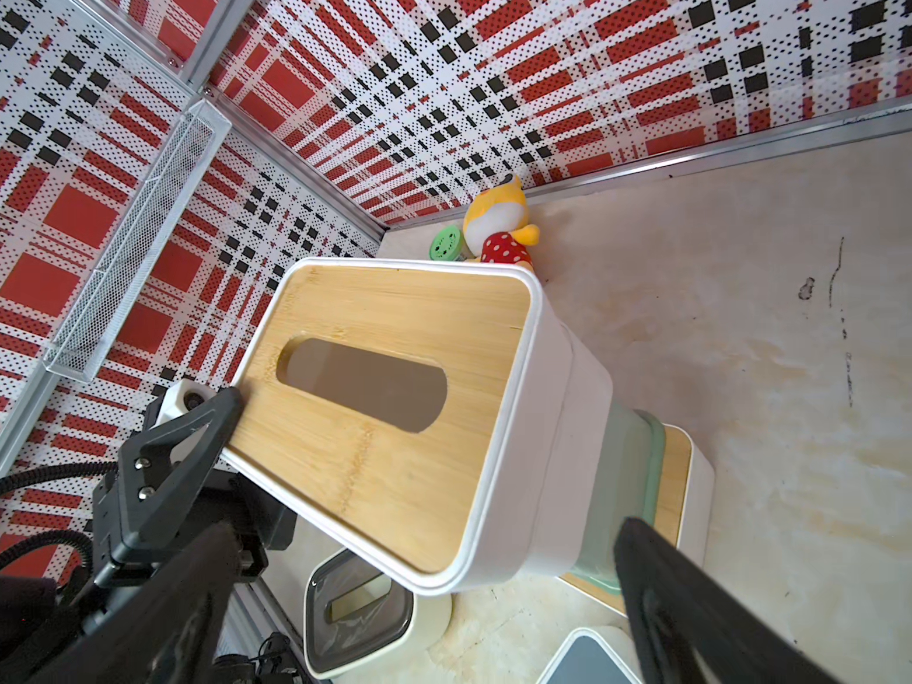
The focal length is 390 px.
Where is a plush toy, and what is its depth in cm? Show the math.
Location: (496, 215)
Opposite edges: (466, 213), (528, 223)
Size in the image = √((528 - 466)² + (223 - 213)²) = 63 px
Real size ≈ 9.3 cm
Depth = focal length · real size / size in the image = 390 · 9.3 / 63 = 57.6 cm
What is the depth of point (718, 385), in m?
0.367
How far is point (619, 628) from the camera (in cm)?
34.6
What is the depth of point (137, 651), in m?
0.067
